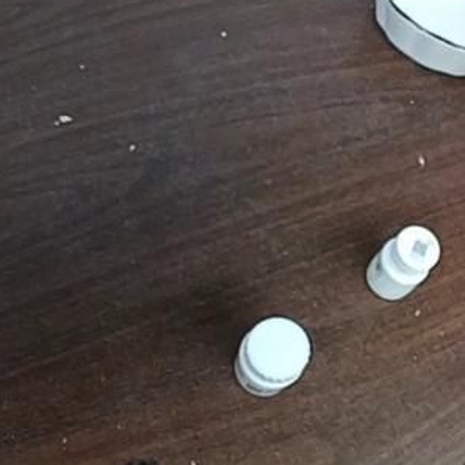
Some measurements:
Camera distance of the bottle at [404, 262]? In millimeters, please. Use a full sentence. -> The camera sees the bottle at [404, 262] at a depth of 278 mm.
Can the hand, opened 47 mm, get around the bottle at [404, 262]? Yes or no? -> yes
